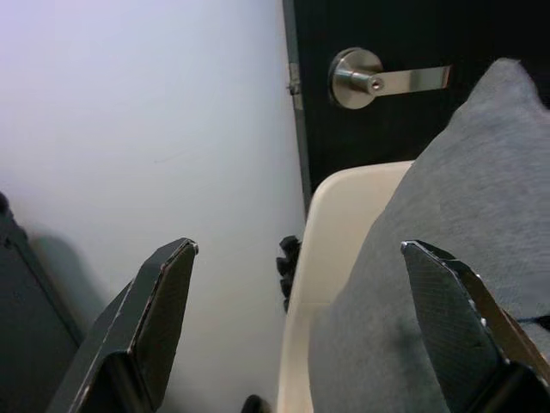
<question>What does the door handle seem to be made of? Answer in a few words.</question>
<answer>Silvery metal</answer>
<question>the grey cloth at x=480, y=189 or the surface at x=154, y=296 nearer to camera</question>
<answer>the surface at x=154, y=296</answer>
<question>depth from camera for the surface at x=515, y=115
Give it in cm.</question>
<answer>15.7 cm</answer>
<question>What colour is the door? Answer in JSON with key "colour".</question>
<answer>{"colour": "black"}</answer>
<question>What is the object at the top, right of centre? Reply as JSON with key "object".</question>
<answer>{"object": "door handle"}</answer>
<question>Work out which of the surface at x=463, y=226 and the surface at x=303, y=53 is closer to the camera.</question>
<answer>the surface at x=463, y=226</answer>
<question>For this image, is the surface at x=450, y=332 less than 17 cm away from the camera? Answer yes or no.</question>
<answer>yes</answer>
